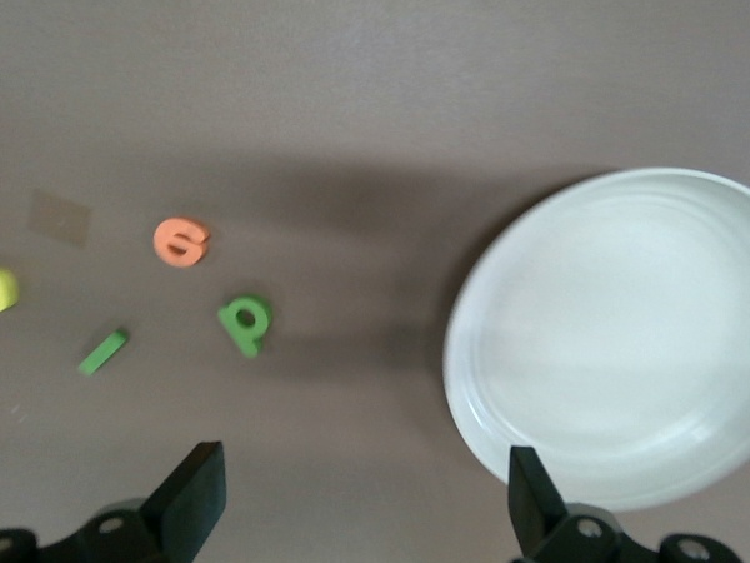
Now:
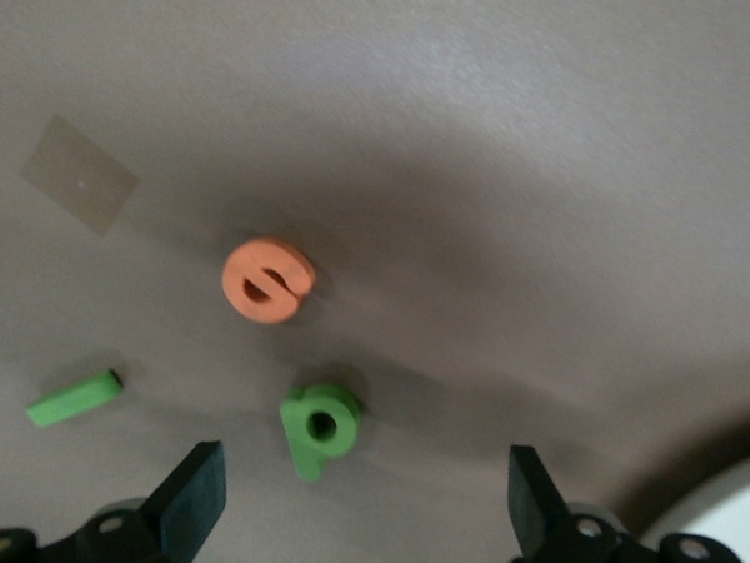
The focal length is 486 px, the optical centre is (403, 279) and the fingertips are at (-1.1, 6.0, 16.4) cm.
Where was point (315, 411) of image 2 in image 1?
[238, 310]
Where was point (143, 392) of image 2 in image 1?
[140, 335]
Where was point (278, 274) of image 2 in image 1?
[184, 235]
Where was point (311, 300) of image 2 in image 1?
[212, 245]
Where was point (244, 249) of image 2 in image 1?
[160, 227]
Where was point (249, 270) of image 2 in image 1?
[167, 239]
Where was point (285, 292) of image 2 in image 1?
[192, 244]
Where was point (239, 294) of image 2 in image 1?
[167, 255]
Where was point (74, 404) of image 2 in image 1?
[103, 355]
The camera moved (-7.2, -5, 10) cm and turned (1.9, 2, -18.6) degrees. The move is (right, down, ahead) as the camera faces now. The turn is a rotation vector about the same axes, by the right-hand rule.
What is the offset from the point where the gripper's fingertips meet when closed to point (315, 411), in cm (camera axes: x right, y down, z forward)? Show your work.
Match in image 1: (238, 310)
Lens distortion: small
Corrected for the turn = (238, 310) rotated by (-1.9, -2, 18.6) degrees = (215, 269)
Shift in y = 269 - 411 = -142 px
Pixels from centre = 269 - 279 = -10 px
Depth = (focal length · move down - pixels from centre · move ahead) / shift = (486 · (-5) - (-10) · 10) / (-142) = (-2430 - (-100)) / (-142) = -2330 / (-142) = 16.4 cm
Right of the camera = (x - centre x) · depth / focal length = (315 - 403) · 16.4 / 486 = -3.0 cm
Down from the camera = (y - centre y) · depth / focal length = (411 - 279) · 16.4 / 486 = 4.5 cm
Offset = (right, down, depth) - fingertips = (-3.0, 4.5, 16.4) - (-1.1, 6.0, 16.4) = (-1.9, -1.5, 0.0) cm
Between the fingers? maybe
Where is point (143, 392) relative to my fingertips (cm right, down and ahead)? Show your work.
Match in image 1: (140, 335)
Lens distortion: small
Corrected for the turn = (140, 335) rotated by (-1.9, -2, 18.6) degrees = (111, 261)
Shift in y = 261 - 392 = -131 px
Pixels from centre = 261 - 279 = -18 px
Depth = (focal length · move down - pixels from centre · move ahead) / shift = (486 · (-5) - (-18) · 10) / (-131) = (-2430 - (-180)) / (-131) = -2250 / (-131) = 17.2 cm
Right of the camera = (x - centre x) · depth / focal length = (143 - 403) · 17.2 / 486 = -9.2 cm
Down from the camera = (y - centre y) · depth / focal length = (392 - 279) · 17.2 / 486 = 4.0 cm
Offset = (right, down, depth) - fingertips = (-9.2, 4.0, 17.2) - (-1.1, 6.0, 16.4) = (-8.1, -2.0, 0.8) cm
Between the fingers? no
